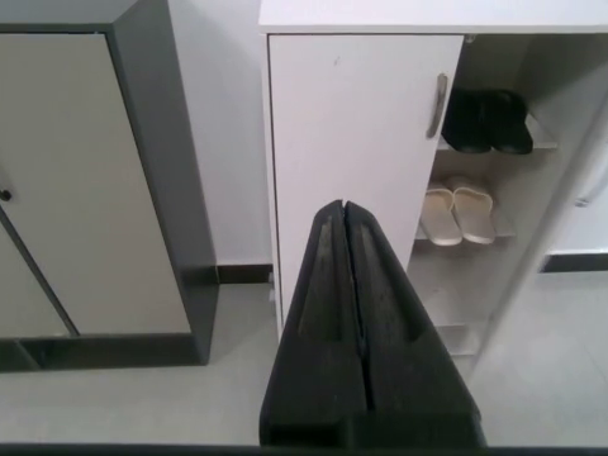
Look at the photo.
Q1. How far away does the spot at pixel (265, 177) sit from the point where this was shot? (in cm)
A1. The camera is 107 centimetres from the spot at pixel (265, 177).

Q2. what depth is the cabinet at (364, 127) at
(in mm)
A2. Maybe 689 millimetres.

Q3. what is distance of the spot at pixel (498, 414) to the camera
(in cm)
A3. About 105 centimetres.

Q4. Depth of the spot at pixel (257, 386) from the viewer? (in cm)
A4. Around 105 centimetres.

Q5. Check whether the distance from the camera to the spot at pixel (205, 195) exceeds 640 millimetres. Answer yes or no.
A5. yes

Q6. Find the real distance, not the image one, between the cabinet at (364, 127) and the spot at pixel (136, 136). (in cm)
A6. It's about 36 centimetres.

